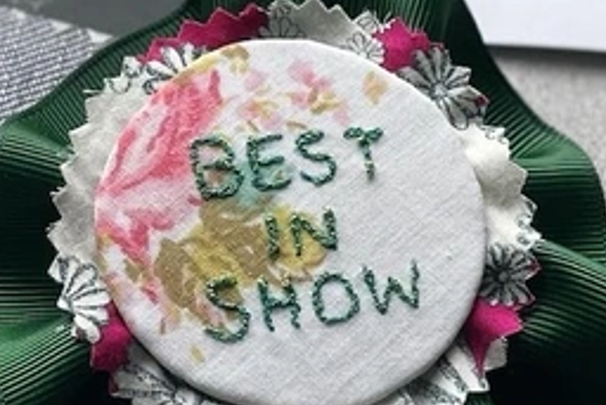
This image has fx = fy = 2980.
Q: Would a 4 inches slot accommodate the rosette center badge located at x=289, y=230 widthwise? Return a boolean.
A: true
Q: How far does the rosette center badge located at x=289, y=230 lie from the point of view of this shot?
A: 43.2 centimetres
